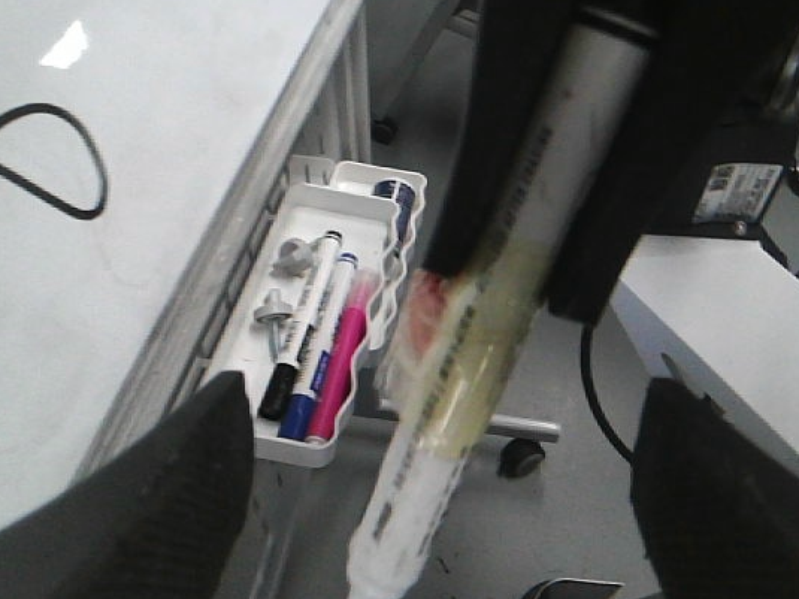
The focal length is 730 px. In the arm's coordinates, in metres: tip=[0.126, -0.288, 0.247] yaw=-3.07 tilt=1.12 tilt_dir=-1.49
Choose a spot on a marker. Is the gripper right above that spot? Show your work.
Marker: at (456, 427)
Going straight down, the gripper lands at: (442, 519)
Offset right in the picture ≈ 0.002 m
Offset up in the picture ≈ 0.011 m
Picture right, in the arm's axes = (cos(yaw), sin(yaw)) = (cos(-3.07), sin(-3.07)) = (-0.997, -0.072)
Picture up, in the arm's axes = (-sin(yaw), cos(yaw)) = (0.072, -0.997)
Move = offset right · picture right + offset up · picture up = 0.002 · (-0.997, -0.072) + 0.011 · (0.072, -0.997) = (-0.001, -0.011) m
Goal = tip + move = (0.126, -0.288) + (-0.001, -0.011) = (0.125, -0.299) m
Length of the move = √((-0.001)² + (-0.011)²) = 0.011 m
Lined up (within 0.02 m)? 0.011 < 0.02, so yes
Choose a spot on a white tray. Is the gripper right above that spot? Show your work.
White tray: at (311, 451)
Going straight down, the gripper lands at: (442, 519)
Offset right in the picture ≈ -0.071 m
Offset up in the picture ≈ 0.133 m
Picture right, in the arm's axes = (cos(yaw), sin(yaw)) = (cos(-3.07), sin(-3.07)) = (-0.997, -0.072)
Picture up, in the arm's axes = (-sin(yaw), cos(yaw)) = (0.072, -0.997)
Move = offset right · picture right + offset up · picture up = -0.071 · (-0.997, -0.072) + 0.133 · (0.072, -0.997) = (0.080, -0.127) m
Goal = tip + move = (0.126, -0.288) + (0.080, -0.127) = (0.206, -0.415) m
Length of the move = √(0.080² + (-0.127)²) = 0.150 m
Lined up (within 0.02 m)? 0.150 ≥ 0.02, so no
